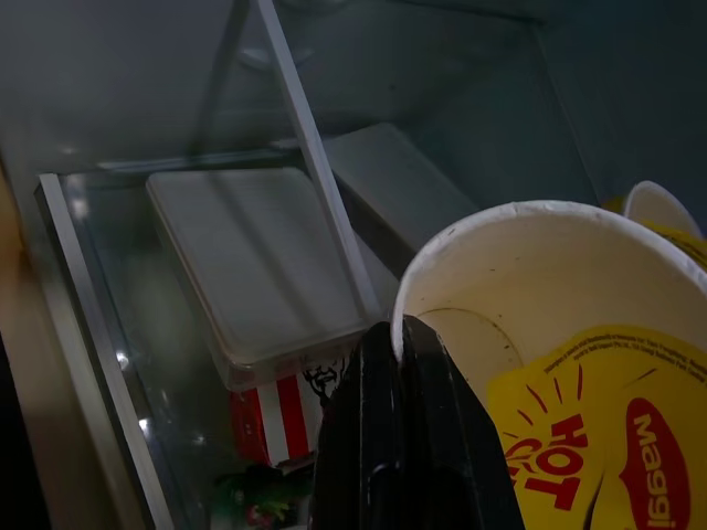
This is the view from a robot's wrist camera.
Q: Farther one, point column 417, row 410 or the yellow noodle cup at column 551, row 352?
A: The yellow noodle cup at column 551, row 352
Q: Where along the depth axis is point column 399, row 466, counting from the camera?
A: Around 6.6cm
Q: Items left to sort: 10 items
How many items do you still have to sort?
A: 10 items
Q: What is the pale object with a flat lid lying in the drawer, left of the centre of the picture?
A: A lidded rectangular container
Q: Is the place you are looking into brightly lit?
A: No, it is dim.
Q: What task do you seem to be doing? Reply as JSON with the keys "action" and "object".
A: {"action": "holding over an open drawer", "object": "paper cup"}
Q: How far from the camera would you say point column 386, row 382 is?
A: Around 7.8cm
